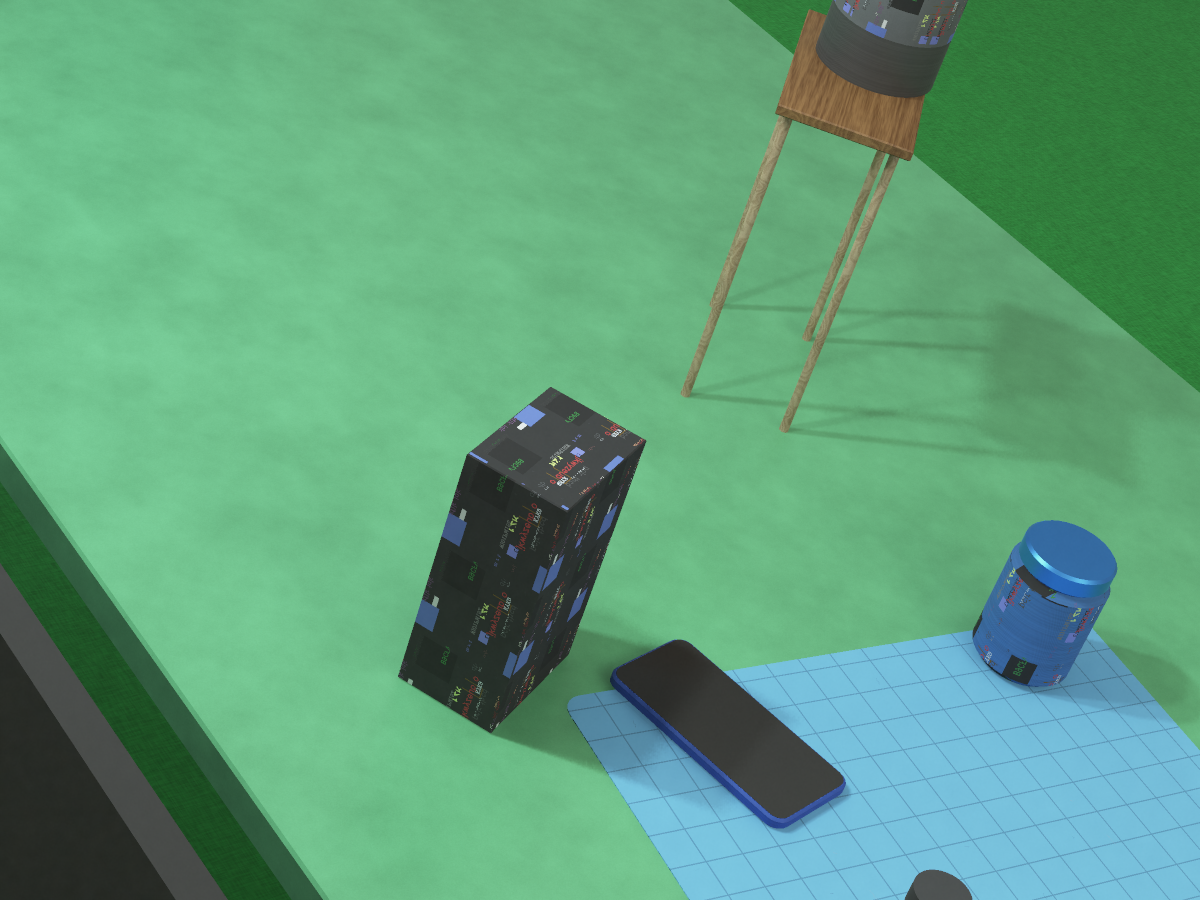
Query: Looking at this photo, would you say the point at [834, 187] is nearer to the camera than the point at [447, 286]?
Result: nope
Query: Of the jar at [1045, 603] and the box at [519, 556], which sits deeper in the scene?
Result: jar
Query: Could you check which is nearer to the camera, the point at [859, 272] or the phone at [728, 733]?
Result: phone at [728, 733]
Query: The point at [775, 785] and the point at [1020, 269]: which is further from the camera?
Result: point at [1020, 269]
